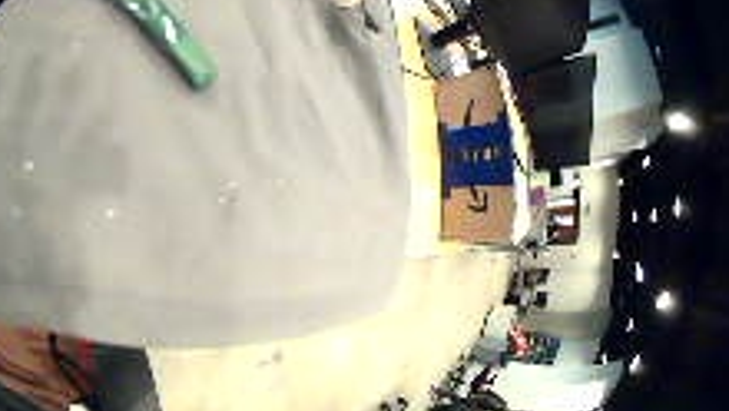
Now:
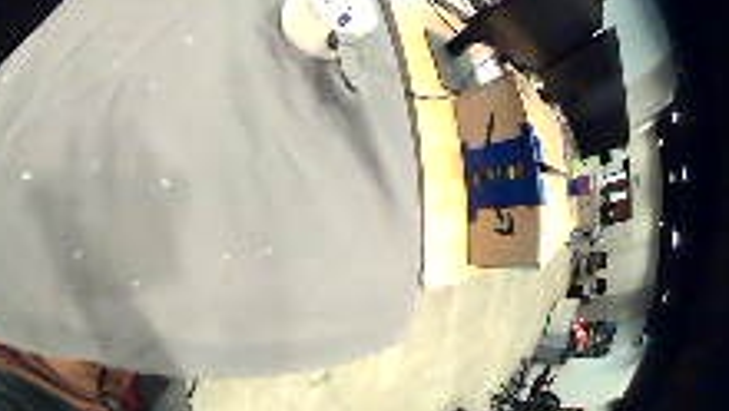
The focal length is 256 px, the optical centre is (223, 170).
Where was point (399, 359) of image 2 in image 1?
[347, 340]
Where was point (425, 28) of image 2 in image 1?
[415, 17]
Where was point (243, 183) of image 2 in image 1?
[252, 103]
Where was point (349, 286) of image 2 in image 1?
[350, 240]
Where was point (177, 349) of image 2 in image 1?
[157, 308]
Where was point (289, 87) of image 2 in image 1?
[302, 20]
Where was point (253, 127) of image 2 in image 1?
[265, 47]
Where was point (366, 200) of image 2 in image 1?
[368, 150]
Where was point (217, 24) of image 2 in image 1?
out of view
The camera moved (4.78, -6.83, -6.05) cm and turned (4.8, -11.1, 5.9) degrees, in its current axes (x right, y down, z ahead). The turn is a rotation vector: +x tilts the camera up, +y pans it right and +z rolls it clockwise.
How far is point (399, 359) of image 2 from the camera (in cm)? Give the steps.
Same point in image 1: (347, 340)
Lens distortion: too large to triangulate
Depth ~ 95.8 cm
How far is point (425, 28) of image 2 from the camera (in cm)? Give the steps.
Same point in image 1: (415, 17)
Lens distortion: too large to triangulate
Depth ~ 60.2 cm
